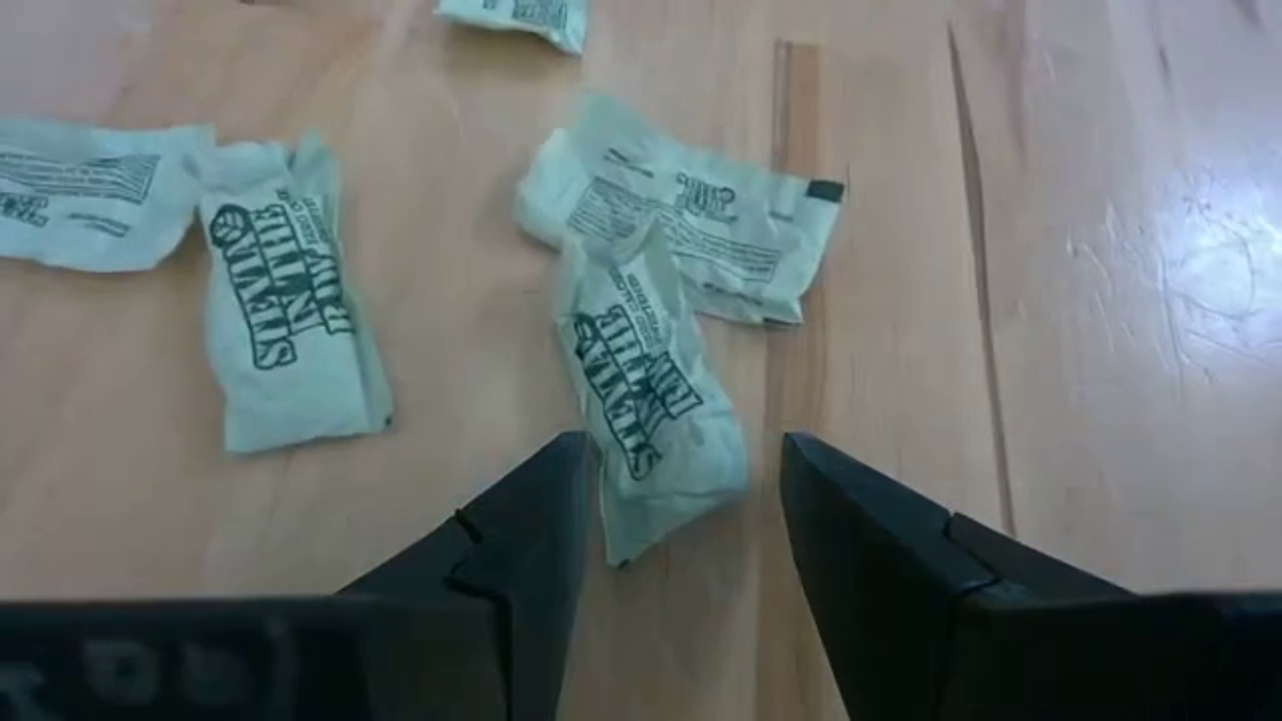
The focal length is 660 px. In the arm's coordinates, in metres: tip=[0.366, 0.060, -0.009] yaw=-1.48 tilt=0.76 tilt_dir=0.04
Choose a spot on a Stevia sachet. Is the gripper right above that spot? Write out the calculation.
Stevia sachet: pixel (646, 409)
Going straight down, the gripper lands at: (701, 467)
Offset right in the image: about -0.009 m
Offset up in the image: about 0.009 m
Image right, in the arm's axes = (cos(yaw), sin(yaw)) = (cos(-1.48), sin(-1.48)) = (0.091, -0.996)
Image up, in the arm's axes = (-sin(yaw), cos(yaw)) = (0.996, 0.091)
Move = offset right * image right + offset up * image up = -0.009 * (0.091, -0.996) + 0.009 * (0.996, 0.091) = (0.008, 0.010) m
New position = tip + move = (0.366, 0.060) + (0.008, 0.010) = (0.374, 0.070) m
Distance to move = sqrt(0.008^2 + 0.010^2) = 0.013 m
Lined up (within 0.02 m)? 0.013 < 0.02, so yes
